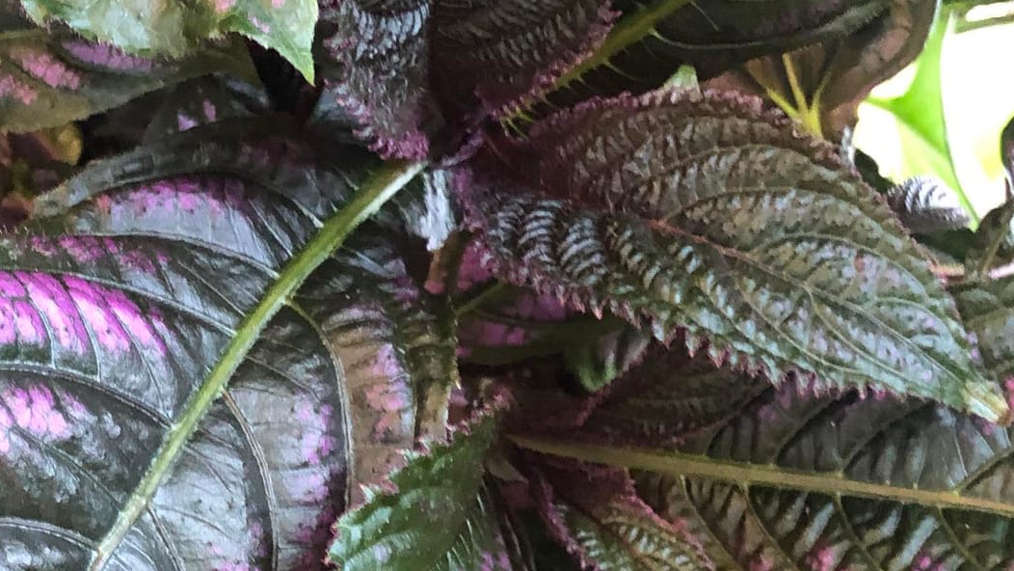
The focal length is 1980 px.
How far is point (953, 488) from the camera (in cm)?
37.8
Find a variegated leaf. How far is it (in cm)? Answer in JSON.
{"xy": [722, 240], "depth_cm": 36.3}
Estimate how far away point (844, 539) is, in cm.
38.9
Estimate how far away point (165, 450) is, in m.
0.35
